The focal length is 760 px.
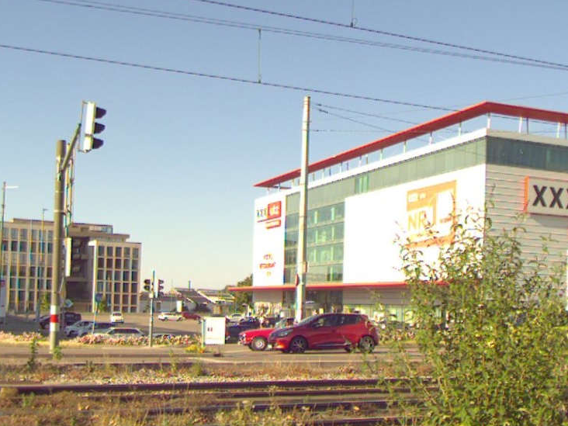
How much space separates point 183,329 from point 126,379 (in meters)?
27.8

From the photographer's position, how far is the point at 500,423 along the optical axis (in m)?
5.37

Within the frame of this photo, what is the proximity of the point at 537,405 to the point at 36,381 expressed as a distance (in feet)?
32.7

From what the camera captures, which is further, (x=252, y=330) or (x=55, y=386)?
(x=252, y=330)

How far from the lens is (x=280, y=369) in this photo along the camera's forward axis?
53.0 ft

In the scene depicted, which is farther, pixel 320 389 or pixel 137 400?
pixel 320 389

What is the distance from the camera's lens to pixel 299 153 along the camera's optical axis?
127 ft

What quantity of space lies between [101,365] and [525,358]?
11095 mm

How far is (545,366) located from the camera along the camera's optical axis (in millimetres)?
5516

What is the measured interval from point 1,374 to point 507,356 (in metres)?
11.0

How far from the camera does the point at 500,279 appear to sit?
19.0 ft

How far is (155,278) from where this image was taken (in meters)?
36.2

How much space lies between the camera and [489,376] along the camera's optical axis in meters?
5.40

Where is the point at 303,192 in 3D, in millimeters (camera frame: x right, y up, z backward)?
(904, 960, -38721)

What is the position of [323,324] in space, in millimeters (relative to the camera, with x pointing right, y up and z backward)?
(1428, -3879, -27424)

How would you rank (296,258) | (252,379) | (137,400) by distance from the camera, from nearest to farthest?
(137,400)
(252,379)
(296,258)

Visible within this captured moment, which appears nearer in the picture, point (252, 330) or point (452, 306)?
point (452, 306)

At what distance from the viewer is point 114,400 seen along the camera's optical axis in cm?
1077

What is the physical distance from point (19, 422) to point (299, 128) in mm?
31702

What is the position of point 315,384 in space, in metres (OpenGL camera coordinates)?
(0.53, -2.81, -12.91)

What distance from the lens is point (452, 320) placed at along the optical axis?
5.85 metres

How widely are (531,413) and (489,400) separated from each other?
326 millimetres

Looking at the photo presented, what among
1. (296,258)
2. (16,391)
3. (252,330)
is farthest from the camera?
(296,258)
